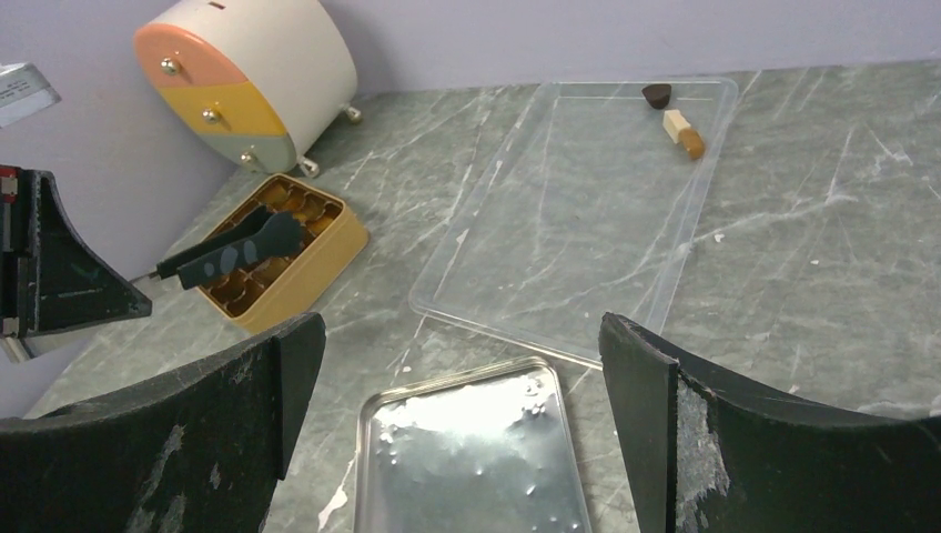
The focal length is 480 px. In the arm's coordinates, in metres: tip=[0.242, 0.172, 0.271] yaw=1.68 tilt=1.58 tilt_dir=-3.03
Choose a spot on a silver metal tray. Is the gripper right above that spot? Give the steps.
Silver metal tray: pixel (465, 466)
Spot straight below the gripper: (598, 519)
Gap right in the picture ≈ -0.100 m
Gap up in the picture ≈ 0.045 m
Picture right, in the arm's axes = (cos(yaw), sin(yaw)) = (cos(1.68), sin(1.68)) = (-0.109, 0.994)
Picture up, in the arm's axes = (-sin(yaw), cos(yaw)) = (-0.994, -0.109)
Move = gap right * picture right + gap up * picture up = -0.100 * (-0.109, 0.994) + 0.045 * (-0.994, -0.109) = (-0.034, -0.104) m
New position = tip + move = (0.242, 0.172) + (-0.034, -0.104) = (0.208, 0.068) m
Length of the move = sqrt((-0.034)^2 + (-0.104)^2) = 0.109 m
Lined up (within 0.02 m)? 0.109 >= 0.02, so no
